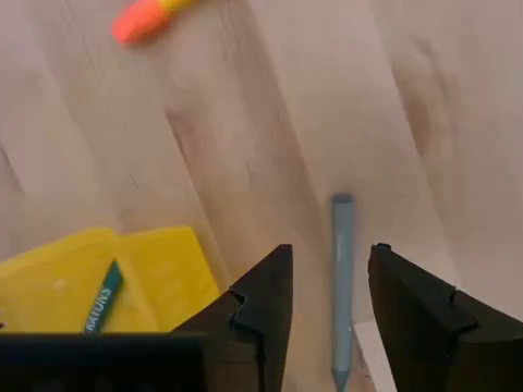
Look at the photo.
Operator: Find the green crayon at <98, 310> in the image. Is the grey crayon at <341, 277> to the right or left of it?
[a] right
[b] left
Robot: [a]
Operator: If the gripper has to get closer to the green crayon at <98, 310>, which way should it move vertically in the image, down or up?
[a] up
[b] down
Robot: [b]
